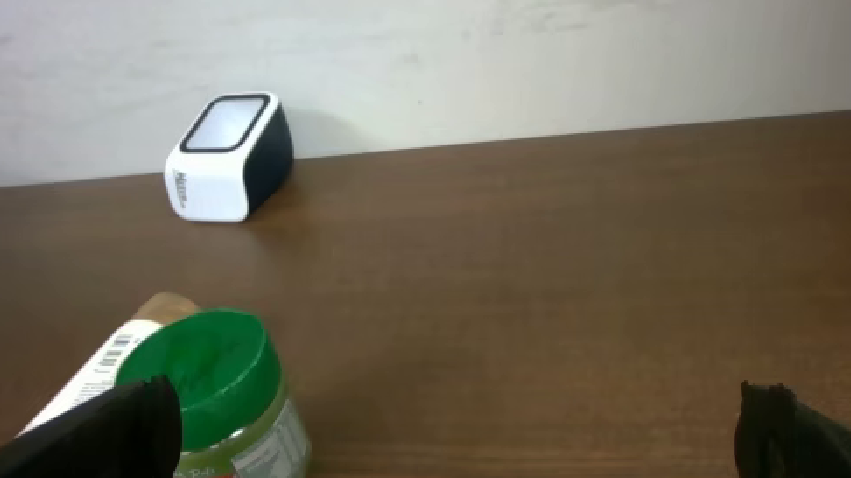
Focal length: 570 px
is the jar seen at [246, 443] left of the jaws yes
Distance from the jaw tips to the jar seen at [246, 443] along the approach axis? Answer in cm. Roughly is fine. about 11cm
